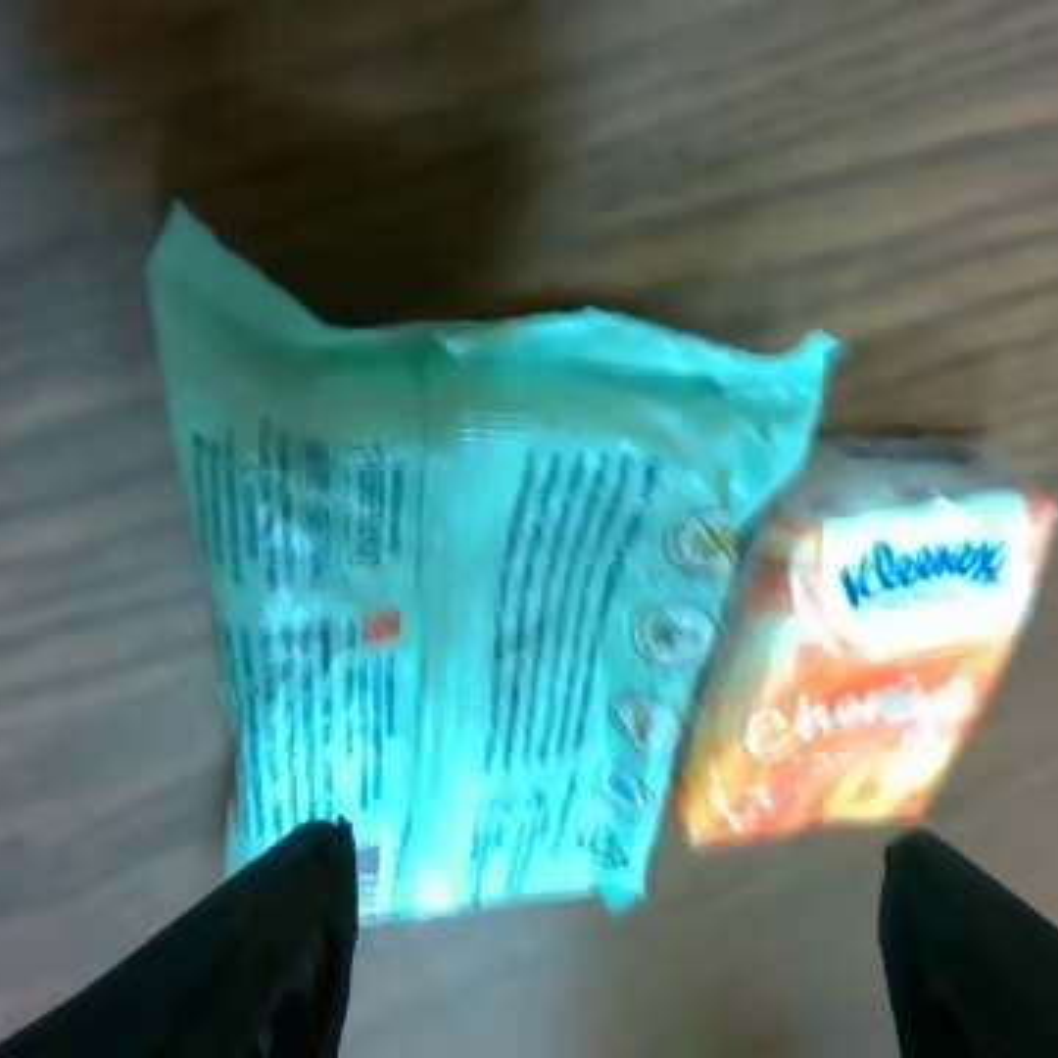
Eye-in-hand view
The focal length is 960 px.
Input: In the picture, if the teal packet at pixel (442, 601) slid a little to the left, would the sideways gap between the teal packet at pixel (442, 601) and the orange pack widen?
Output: Yes.
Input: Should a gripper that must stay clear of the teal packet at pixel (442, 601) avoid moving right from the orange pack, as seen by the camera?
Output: No.
